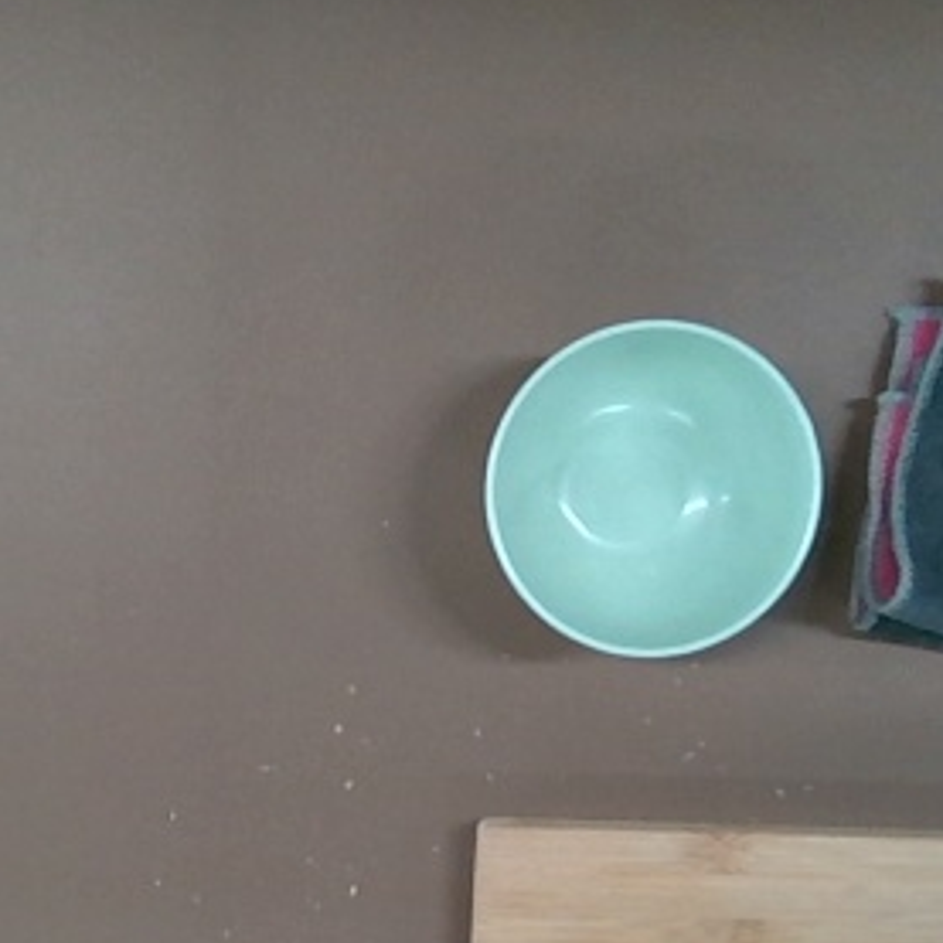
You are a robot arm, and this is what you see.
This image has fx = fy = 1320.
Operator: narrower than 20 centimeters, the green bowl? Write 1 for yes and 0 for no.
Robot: 1
